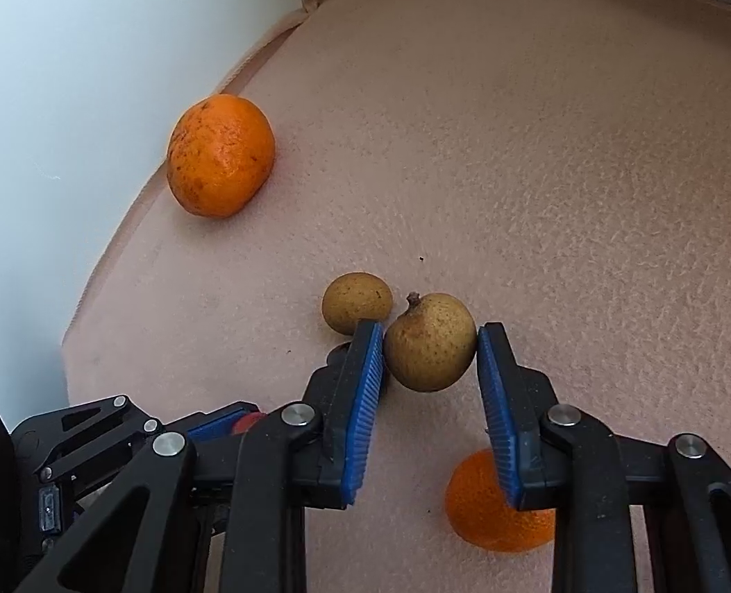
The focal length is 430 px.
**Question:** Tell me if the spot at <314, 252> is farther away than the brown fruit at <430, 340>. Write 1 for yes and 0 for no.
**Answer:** 1

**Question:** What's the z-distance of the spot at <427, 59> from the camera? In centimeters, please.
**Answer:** Its depth is about 20.4 cm.

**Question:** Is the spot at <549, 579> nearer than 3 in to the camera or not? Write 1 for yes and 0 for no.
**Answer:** 0

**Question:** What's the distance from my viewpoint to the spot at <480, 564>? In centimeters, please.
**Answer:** It's about 12.2 cm away.

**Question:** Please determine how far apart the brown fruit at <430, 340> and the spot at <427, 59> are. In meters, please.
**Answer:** Approximately 0.163 m.

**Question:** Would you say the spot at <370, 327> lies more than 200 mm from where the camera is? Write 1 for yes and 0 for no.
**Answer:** 0

